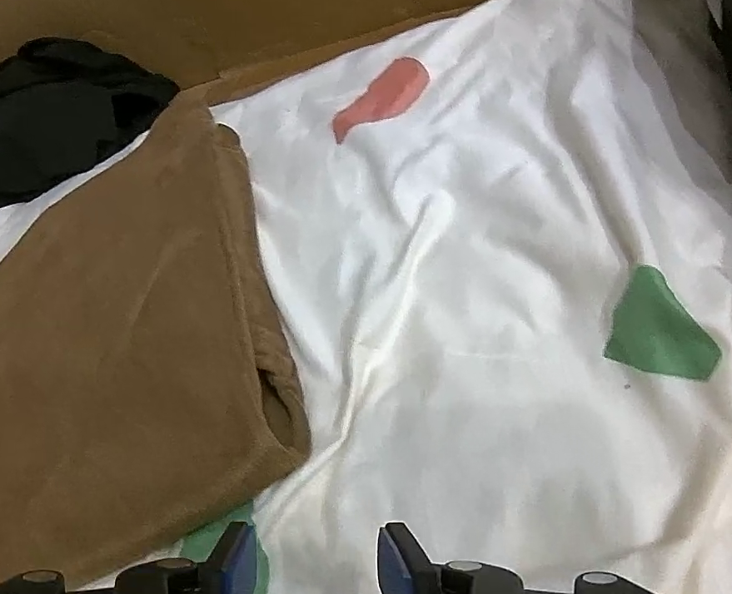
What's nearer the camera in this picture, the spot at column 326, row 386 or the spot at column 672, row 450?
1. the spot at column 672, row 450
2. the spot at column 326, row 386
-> 1
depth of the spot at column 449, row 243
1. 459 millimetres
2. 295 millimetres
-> 2
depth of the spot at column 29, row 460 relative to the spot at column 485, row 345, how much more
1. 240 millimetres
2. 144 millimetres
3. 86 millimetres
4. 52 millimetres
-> 3
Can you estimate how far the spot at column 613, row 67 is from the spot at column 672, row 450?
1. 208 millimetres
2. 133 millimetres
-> 1
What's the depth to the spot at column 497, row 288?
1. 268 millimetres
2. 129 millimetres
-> 1
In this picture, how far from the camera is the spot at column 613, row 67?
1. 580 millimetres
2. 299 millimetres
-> 2
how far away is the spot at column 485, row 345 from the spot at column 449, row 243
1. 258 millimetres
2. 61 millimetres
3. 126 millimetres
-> 2
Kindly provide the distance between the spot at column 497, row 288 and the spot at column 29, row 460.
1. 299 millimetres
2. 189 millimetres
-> 1
